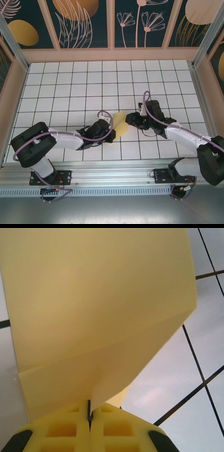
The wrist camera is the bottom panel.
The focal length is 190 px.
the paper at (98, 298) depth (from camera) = 139 mm.
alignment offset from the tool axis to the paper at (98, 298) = Right 6 mm and up 39 mm.
